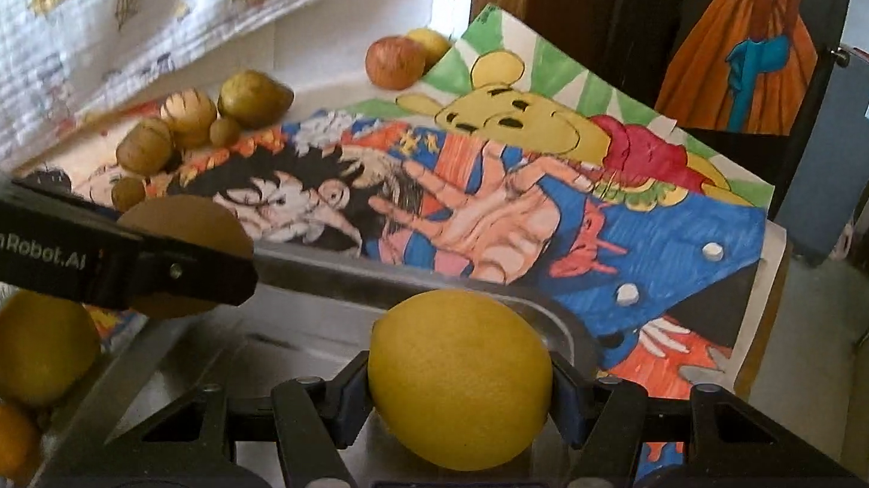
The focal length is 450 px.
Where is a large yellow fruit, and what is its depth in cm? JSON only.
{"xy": [459, 371], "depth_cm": 10.8}
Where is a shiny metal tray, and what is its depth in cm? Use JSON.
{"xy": [313, 309], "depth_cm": 20.3}
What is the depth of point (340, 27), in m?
0.449
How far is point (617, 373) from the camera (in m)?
0.182
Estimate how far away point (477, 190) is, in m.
0.272
